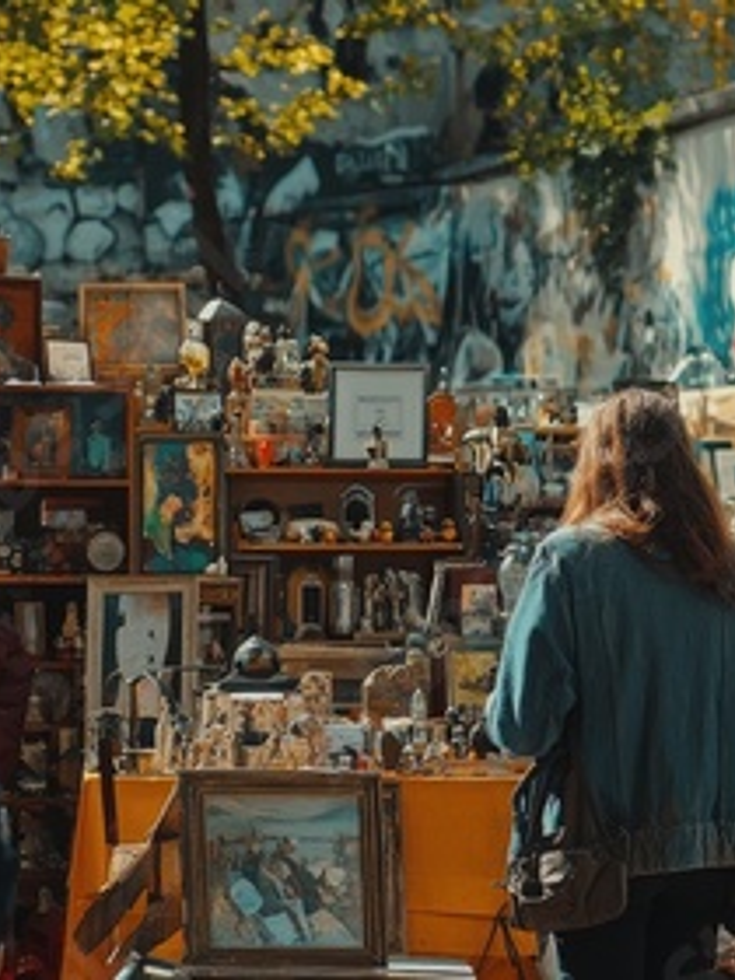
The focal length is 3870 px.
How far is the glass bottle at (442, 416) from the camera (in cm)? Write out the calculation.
Opposite edges: (440, 374), (445, 461)
Actual span ≈ 37.6 cm
Span in pixels = √((445 - 440)² + (461 - 374)²) = 87 px
Depth = focal length × actual span / span in pixels = 3870 × 37.6 / 87 = 1672.6 cm
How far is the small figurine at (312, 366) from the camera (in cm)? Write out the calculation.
Opposite edges: (319, 334), (311, 392)
Actual span ≈ 24.2 cm
Span in pixels = √((319 - 311)² + (392 - 334)²) = 59 px
Depth = focal length × actual span / span in pixels = 3870 × 24.2 / 59 = 1587.4 cm
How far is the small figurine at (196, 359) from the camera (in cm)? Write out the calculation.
Opposite edges: (193, 319), (193, 389)
Actual span ≈ 28.2 cm
Span in pixels = 389 - 319 = 70 px
Depth = focal length × actual span / span in pixels = 3870 × 28.2 / 70 = 1559.1 cm
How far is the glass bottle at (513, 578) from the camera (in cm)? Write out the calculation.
Opposite edges: (526, 533), (502, 611)
Actual span ≈ 30.7 cm
Span in pixels = √((526 - 502)² + (611 - 533)²) = 82 px
Depth = focal length × actual span / span in pixels = 3870 × 30.7 / 82 = 1448.9 cm
